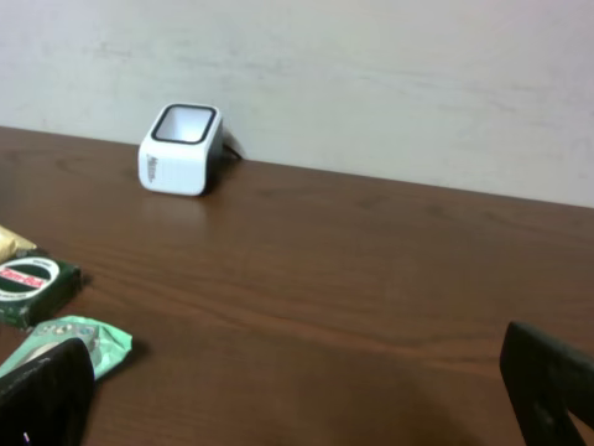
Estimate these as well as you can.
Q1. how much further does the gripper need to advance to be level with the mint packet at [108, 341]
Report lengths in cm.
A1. 14.6 centimeters.

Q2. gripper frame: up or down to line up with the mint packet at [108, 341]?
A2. Down.

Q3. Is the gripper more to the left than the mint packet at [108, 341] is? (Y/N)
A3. N.

